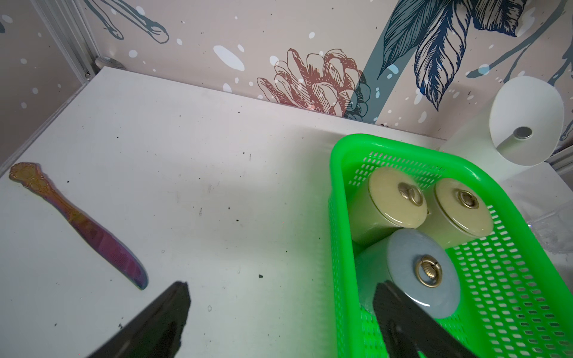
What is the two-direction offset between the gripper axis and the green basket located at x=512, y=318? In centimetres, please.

The in-plane displacement from the gripper axis to the green basket located at x=512, y=318 amounts to 26.7 cm to the right and 15.7 cm down.

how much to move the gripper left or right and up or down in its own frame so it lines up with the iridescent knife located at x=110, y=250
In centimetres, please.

You'd move 19.6 cm to the left and 8.6 cm down.

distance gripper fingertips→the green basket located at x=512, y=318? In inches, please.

Approximately 12.5 in.

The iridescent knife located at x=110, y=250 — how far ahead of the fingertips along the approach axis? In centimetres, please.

10.5 cm ahead.

